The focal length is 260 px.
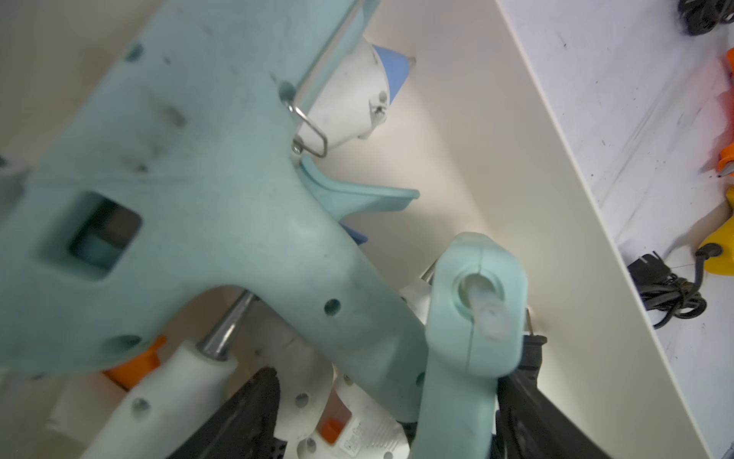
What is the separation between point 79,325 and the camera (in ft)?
0.20

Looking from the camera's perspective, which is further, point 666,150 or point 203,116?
point 666,150

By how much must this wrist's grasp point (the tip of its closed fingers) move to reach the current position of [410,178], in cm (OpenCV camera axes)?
(1.9, -8.1, 6.5)

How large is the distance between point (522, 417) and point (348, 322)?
56 millimetres

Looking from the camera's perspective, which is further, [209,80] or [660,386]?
[660,386]

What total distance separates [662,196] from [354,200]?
0.954 ft

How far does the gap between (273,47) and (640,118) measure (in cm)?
30.4

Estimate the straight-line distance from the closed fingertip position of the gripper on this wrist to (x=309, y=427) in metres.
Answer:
0.04

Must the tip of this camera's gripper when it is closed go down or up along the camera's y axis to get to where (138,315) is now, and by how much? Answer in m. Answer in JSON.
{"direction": "up", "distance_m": 0.030}

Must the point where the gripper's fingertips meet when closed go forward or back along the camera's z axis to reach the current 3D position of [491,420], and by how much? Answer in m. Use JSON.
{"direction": "back", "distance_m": 0.025}

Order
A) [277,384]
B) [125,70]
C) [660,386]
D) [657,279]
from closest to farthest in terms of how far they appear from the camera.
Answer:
1. [125,70]
2. [277,384]
3. [660,386]
4. [657,279]

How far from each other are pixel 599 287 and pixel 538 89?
88 mm

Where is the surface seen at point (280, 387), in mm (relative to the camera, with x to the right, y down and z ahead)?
(-40, 60, 105)

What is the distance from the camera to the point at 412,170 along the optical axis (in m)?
0.16

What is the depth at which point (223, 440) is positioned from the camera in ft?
0.21

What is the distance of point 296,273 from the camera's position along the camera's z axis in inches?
2.88

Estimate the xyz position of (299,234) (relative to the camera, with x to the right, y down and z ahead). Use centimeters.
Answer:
(-2.2, 0.1, 7.2)

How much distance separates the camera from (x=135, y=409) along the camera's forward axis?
7.1cm

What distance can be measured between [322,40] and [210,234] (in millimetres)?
57

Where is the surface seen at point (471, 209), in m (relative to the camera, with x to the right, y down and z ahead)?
(0.062, -0.013, 0.172)

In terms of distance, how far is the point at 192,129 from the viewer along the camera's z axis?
6.1cm

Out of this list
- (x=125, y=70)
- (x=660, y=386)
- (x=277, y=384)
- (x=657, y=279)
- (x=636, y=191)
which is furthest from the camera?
(x=636, y=191)

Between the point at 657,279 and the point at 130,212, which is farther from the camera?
the point at 657,279

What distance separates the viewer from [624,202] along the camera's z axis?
0.704 ft

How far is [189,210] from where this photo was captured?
0.211ft

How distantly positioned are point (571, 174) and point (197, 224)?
0.434ft

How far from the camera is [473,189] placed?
16.3cm
